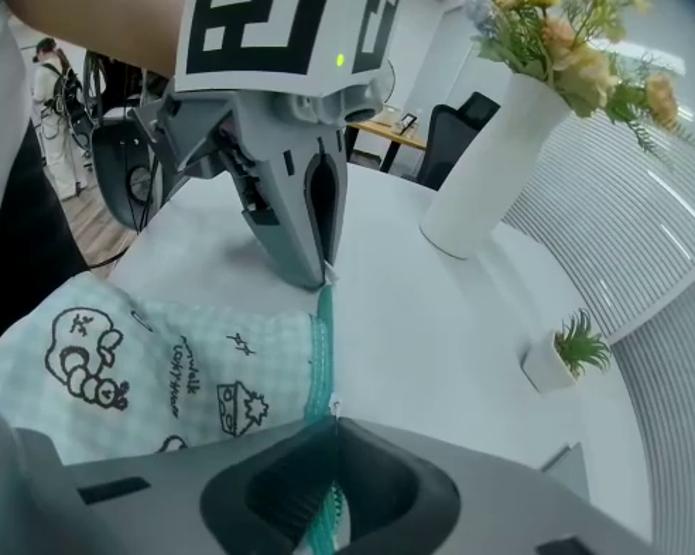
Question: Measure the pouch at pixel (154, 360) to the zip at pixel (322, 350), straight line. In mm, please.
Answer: 85

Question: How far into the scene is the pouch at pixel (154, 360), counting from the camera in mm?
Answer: 70

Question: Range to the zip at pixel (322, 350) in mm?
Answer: 113

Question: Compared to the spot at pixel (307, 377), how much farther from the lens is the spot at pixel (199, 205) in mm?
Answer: 115

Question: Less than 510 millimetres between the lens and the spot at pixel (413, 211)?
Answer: yes

